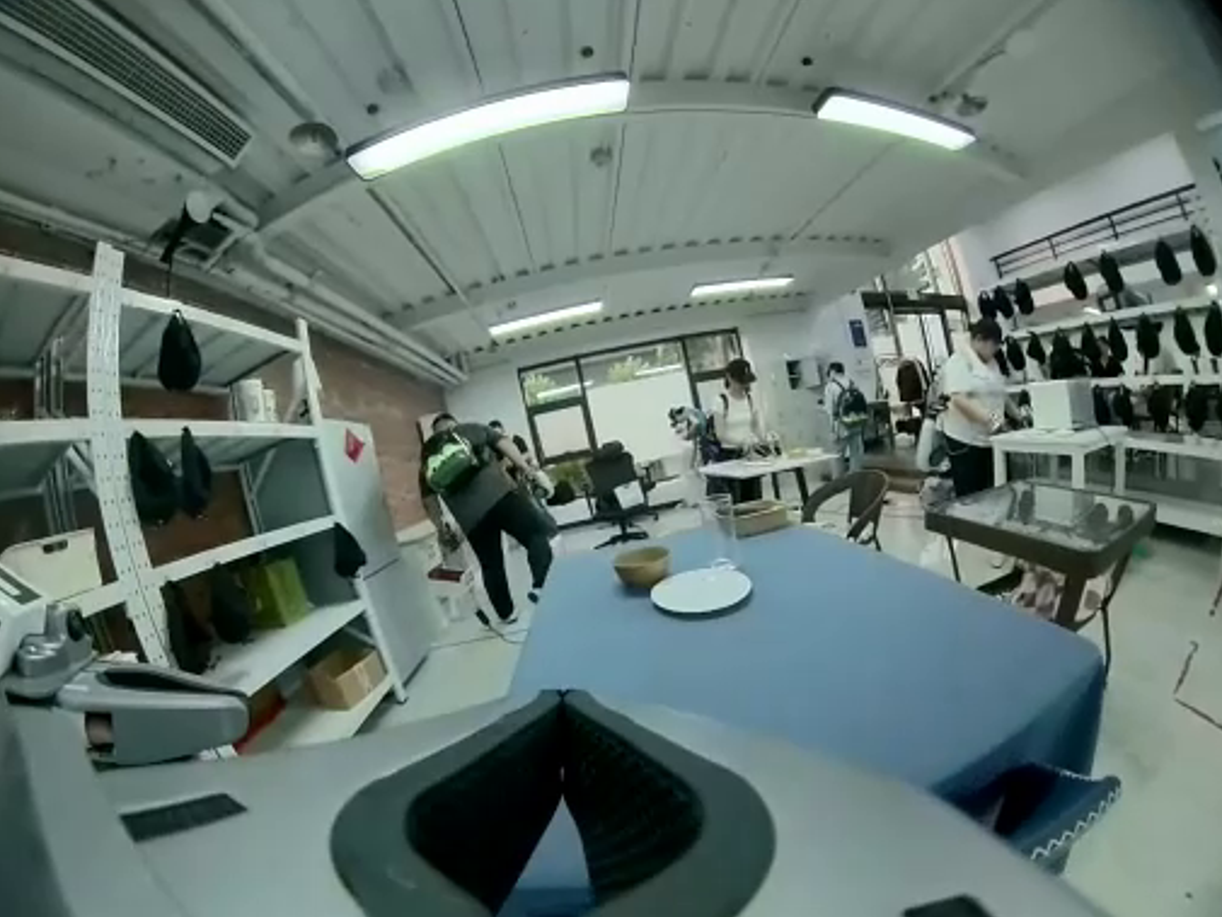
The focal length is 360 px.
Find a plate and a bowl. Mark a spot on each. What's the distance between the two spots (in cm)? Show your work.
Plate: at (693, 593), depth ≈ 55.5 cm
Bowl: at (640, 569), depth ≈ 62.3 cm
Gap across the image ≈ 7.9 cm
Depth gap = 62.3 − 55.5 = 6.8 cm
Total distance = √(gap across the image² + depth gap²) = √(7.9² + 6.8²) = 10.4 cm
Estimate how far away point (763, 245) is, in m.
2.98
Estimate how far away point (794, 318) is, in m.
4.54
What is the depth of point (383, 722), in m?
1.59
